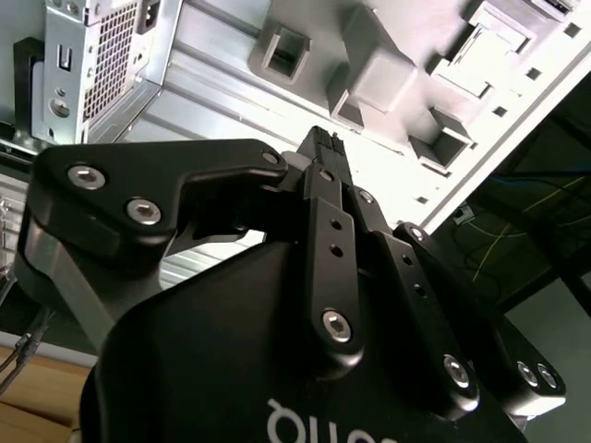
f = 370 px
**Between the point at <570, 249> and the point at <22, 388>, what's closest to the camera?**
the point at <22, 388>

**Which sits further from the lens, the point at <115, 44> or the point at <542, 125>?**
the point at <542, 125>

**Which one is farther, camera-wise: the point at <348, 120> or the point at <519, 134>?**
the point at <519, 134>

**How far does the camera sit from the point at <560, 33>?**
about 31 centimetres

